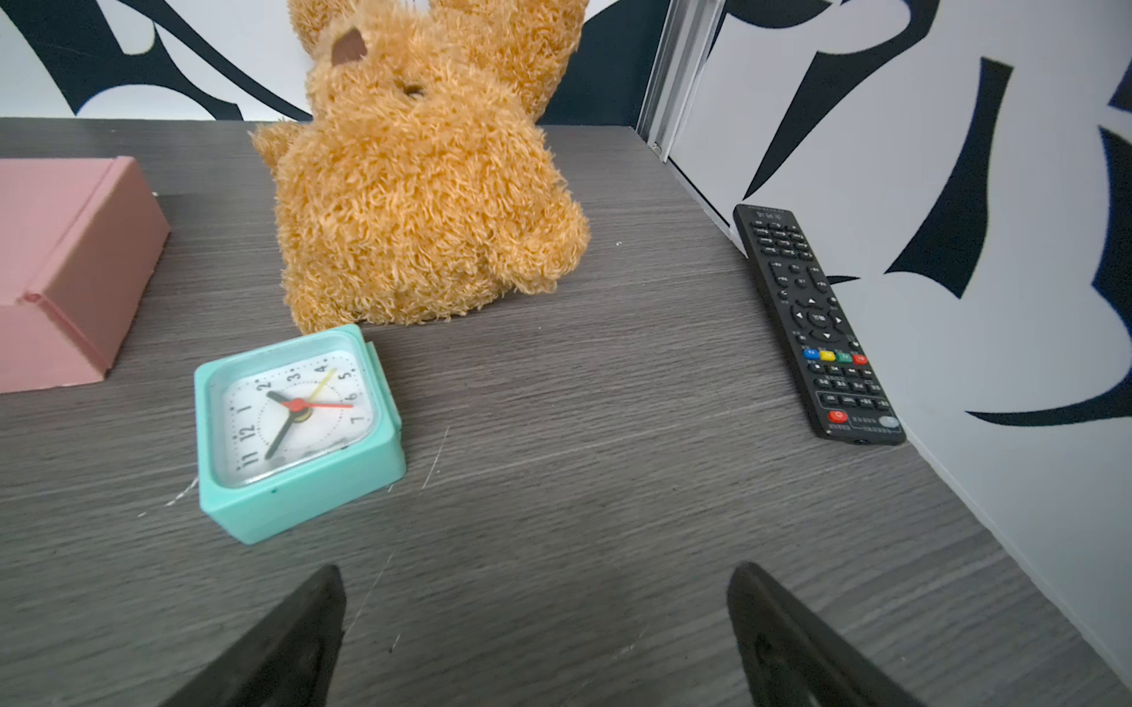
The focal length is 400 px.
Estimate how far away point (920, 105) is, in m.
0.243
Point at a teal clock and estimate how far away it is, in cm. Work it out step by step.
Location: (296, 410)
Endpoints: (267, 346), (315, 515)
Size in the image = √((315 - 267)² + (515 - 346)²) = 176 px
Real size ≈ 6.6 cm
Distance = focal length · real size / size in the image = 400 · 6.6 / 176 = 15.0 cm
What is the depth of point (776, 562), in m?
0.161
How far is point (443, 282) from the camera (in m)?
0.169
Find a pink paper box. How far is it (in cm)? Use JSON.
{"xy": [84, 227], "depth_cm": 17.4}
